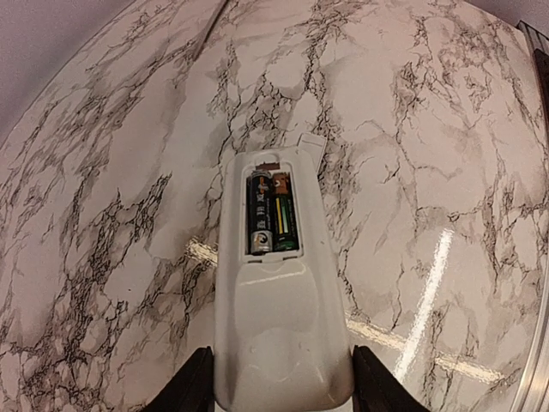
Input: Work out how far the point at (x=77, y=381) is from the camera's viewpoint. Use inches. Return JSON.
Output: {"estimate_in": 7.4}
Input: Work out how far the white remote control at (x=279, y=326) is from the camera's viewpoint. Use inches. Return JSON.
Output: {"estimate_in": 3.6}
Input: Work out how far the point at (x=292, y=67) is from the camera's viewpoint. Use inches. Return JSON.
Output: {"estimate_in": 11.7}
